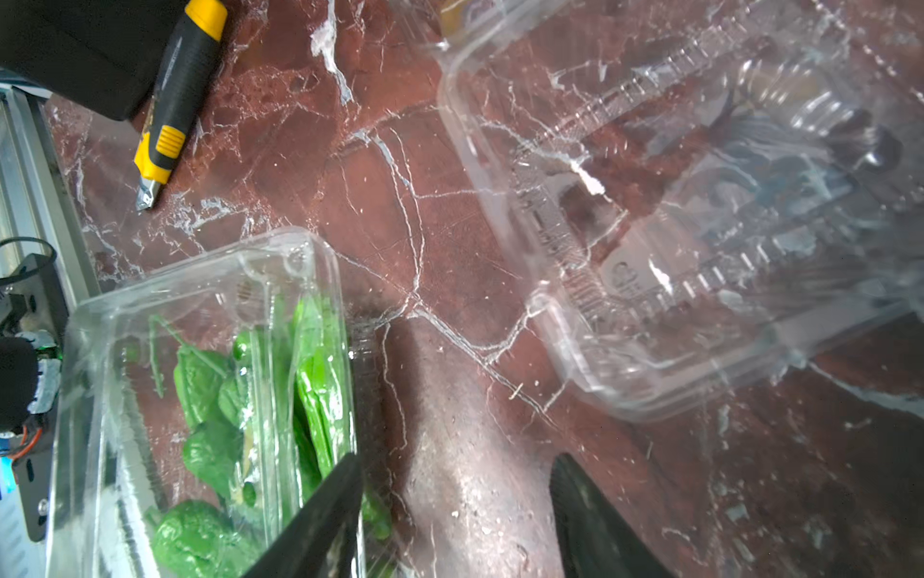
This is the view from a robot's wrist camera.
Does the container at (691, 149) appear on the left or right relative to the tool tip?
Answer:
right
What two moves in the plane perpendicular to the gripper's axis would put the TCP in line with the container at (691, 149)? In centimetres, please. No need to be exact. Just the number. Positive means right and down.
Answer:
11, -7
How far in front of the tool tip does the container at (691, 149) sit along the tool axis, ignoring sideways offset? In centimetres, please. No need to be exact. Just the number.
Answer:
9
